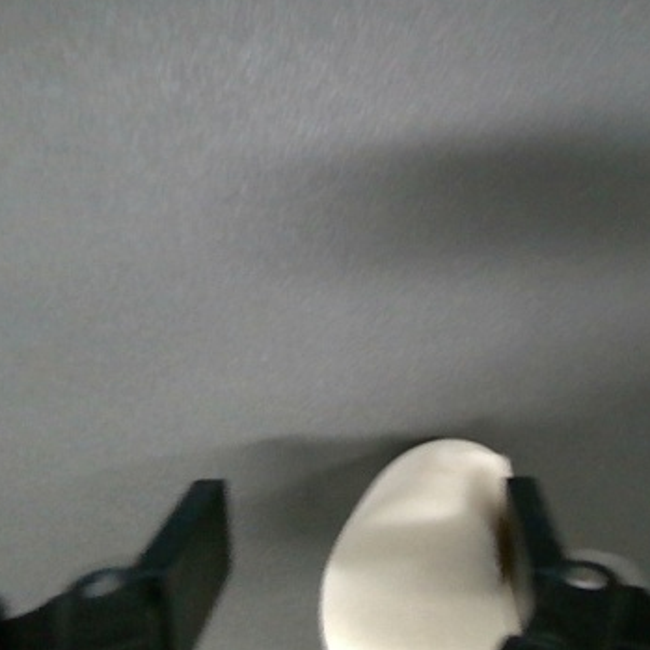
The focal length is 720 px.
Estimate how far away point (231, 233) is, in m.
0.17
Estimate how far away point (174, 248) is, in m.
0.17
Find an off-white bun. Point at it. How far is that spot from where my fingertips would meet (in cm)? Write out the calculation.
Where the fingertips would meet: pixel (366, 543), depth ≈ 16.4 cm
Off-white bun: pixel (416, 602), depth ≈ 13.8 cm
Ahead = object depth - fingertip depth = 13.8 - 16.4 = -2.6 cm
Right of the fingertips ≈ 1.1 cm
Down from the fingertips ≈ 0.1 cm
Distance = √(ahead² + right² + down²) = √((-2.6)² + 1.1² + 0.1²) = 2.8 cm
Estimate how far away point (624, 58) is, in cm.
15.7
